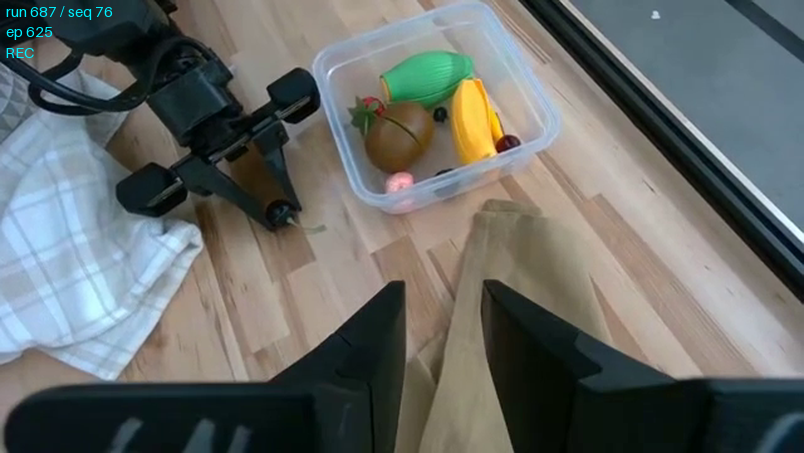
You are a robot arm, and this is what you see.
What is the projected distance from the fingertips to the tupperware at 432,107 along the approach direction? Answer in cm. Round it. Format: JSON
{"result_cm": 31}
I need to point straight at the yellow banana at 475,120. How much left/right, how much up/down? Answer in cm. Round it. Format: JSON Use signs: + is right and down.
{"right_cm": 5, "down_cm": -2}
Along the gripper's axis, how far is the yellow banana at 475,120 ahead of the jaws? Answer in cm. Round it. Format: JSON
{"result_cm": 27}
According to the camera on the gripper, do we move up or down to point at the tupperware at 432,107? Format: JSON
{"result": "up"}
